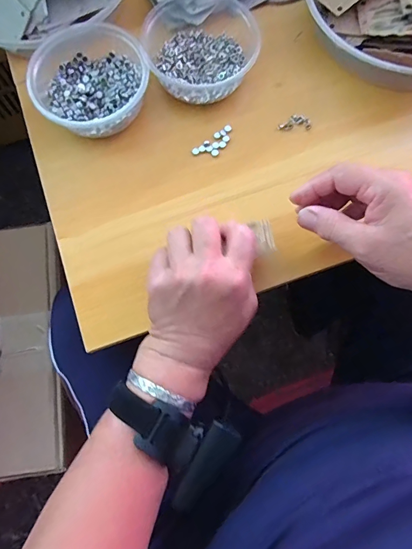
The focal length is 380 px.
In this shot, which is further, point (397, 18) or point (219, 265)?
point (397, 18)

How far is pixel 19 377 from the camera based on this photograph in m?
0.465

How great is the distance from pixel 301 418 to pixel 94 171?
0.316 meters

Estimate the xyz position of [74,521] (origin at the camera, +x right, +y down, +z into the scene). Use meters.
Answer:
(-0.082, 0.153, 0.233)

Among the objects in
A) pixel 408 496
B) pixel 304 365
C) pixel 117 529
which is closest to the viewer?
pixel 408 496

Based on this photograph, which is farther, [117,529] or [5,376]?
[5,376]

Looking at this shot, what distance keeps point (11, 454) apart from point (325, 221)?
0.443 m

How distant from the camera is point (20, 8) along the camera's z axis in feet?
1.229

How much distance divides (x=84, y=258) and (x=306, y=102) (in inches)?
10.60

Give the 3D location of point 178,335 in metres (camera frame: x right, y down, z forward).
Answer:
(-0.021, 0.047, 0.288)

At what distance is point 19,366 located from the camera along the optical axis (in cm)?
46.7

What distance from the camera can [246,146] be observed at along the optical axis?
373mm

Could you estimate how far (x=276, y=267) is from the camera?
0.360 metres

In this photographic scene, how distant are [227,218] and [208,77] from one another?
0.486 ft

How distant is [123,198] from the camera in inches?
14.56

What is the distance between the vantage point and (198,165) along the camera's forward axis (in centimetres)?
37.1

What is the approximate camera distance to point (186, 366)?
0.286m

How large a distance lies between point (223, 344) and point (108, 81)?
282mm

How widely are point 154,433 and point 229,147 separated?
0.270m

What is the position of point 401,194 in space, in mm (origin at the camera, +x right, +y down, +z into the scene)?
(132, -54, 254)

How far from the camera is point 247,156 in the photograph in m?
0.371

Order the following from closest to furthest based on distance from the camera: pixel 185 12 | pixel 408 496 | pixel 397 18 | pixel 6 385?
1. pixel 408 496
2. pixel 397 18
3. pixel 185 12
4. pixel 6 385

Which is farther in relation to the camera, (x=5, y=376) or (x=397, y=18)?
(x=5, y=376)
